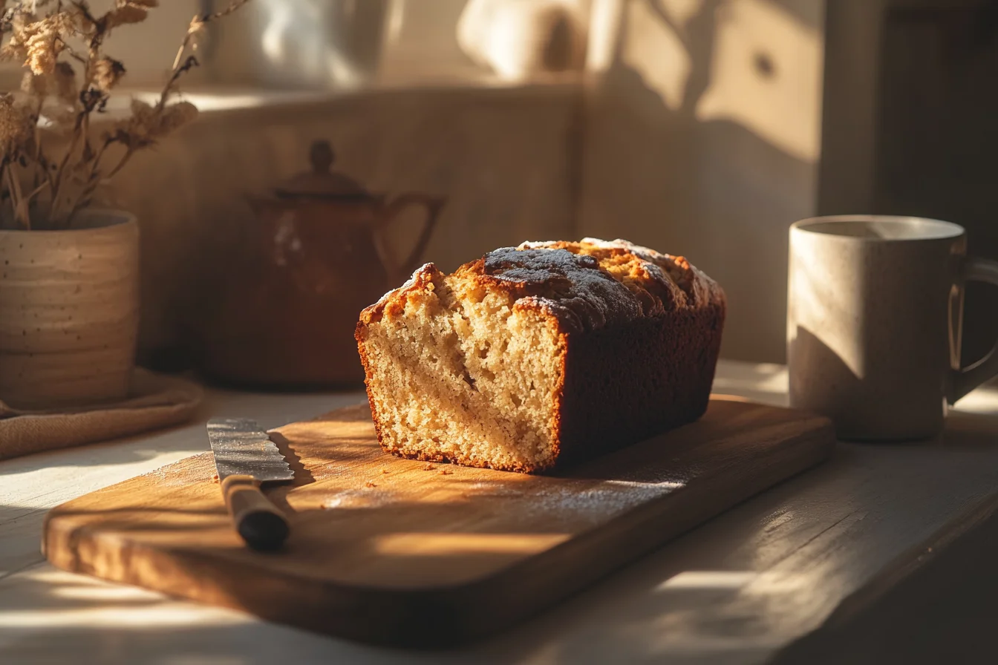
**Question:** Width across the banana bread loaf, please. (in inches) No need to be exact. Say it as you would aloud.
**Answer:** five inches

**Question:** Distance of the clay teapot at 310,280 relative to the bread knife at 249,478 in inches? No need to be exact. Say it as you would aloud.
**Answer:** eleven inches

**Question:** Tell me: the clay teapot or the bread knife, which is nearer the camera?
**Answer:** the bread knife

**Question:** From where the camera stands, is the teapot lid or the banana bread loaf closer?
**Answer:** the banana bread loaf

**Question:** How long do you think the banana bread loaf is in inches? No need to be exact. Say it as you would aloud.
**Answer:** eight inches

